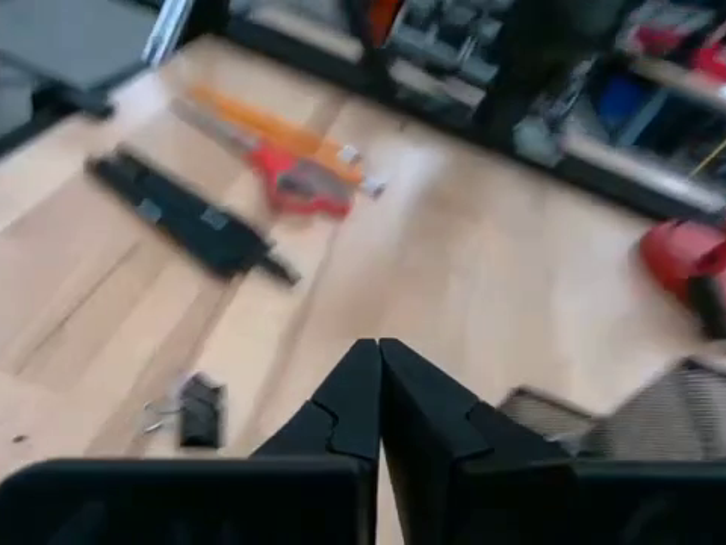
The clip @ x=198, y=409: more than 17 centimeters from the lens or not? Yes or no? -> yes
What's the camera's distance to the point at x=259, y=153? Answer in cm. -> 41 centimeters
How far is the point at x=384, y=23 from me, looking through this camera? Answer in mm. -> 537 millimeters
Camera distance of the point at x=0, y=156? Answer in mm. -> 316 millimeters
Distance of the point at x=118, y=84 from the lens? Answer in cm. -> 43 centimeters
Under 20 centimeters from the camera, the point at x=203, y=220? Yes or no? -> no
